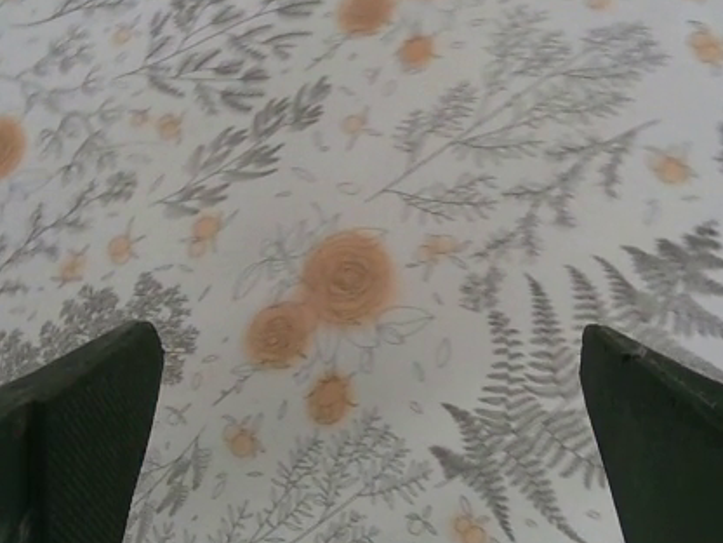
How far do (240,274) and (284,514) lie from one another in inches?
4.43

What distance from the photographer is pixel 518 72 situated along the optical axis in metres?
0.33

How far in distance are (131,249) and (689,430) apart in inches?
11.90

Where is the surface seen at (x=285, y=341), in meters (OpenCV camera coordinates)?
(-0.035, 0.033, 0.320)

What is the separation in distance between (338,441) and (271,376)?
4.3 centimetres

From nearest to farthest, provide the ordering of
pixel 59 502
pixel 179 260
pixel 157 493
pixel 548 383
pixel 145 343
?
pixel 59 502
pixel 145 343
pixel 548 383
pixel 157 493
pixel 179 260

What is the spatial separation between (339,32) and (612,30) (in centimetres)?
13.5

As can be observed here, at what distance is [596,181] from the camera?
0.31 m

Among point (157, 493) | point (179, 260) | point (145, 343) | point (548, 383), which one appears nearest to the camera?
point (145, 343)

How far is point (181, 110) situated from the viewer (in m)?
0.36

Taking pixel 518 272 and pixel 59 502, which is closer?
pixel 59 502

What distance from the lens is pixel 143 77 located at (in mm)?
369

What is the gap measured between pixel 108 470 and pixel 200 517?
204 mm

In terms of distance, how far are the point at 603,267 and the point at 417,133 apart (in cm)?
10.7

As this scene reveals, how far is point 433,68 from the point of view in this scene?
33.5 cm

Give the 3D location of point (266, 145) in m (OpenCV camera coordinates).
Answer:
(-0.048, -0.064, 0.345)

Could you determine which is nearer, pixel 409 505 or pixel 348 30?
pixel 409 505

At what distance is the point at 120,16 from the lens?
38.2 centimetres

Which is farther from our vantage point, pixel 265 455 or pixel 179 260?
pixel 179 260

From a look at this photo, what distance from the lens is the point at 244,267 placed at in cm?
33.3

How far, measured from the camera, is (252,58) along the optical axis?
1.174ft

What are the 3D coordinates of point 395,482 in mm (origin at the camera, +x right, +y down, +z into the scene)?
(15, 91, 296)

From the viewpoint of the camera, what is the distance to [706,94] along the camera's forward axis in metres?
0.30
